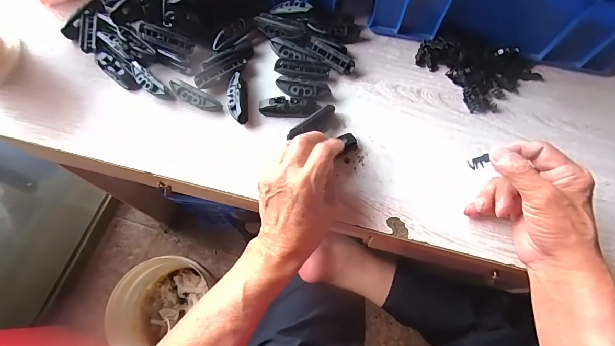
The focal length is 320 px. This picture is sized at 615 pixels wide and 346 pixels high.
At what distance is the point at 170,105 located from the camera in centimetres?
42.3

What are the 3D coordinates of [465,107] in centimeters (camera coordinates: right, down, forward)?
(20.4, -8.4, 41.8)

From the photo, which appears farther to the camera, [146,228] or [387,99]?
[146,228]

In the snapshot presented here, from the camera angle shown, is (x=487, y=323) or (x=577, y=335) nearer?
(x=577, y=335)

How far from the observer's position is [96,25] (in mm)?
447

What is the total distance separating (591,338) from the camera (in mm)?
259

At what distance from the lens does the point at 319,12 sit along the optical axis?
449 millimetres

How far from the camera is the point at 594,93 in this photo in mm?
434

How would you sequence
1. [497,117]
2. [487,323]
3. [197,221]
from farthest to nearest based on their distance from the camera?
1. [197,221]
2. [487,323]
3. [497,117]

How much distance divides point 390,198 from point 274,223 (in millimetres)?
141

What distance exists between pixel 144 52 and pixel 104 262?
93.5cm

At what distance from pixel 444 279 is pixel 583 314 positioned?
0.260 meters

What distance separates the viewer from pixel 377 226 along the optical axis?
0.363 m

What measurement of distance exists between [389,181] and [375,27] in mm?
231

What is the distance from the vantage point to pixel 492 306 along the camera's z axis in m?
0.477

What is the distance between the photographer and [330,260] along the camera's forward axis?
0.520m

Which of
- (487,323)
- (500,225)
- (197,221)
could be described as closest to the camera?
(500,225)

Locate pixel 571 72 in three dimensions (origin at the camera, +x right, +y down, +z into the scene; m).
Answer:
(0.359, -0.137, 0.439)

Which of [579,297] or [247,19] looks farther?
[247,19]

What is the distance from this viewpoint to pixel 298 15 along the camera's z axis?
456 mm

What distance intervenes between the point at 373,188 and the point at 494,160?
0.127 meters

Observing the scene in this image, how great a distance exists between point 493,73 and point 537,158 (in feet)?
0.548

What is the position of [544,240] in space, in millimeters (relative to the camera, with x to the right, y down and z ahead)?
(210, 60, 286)
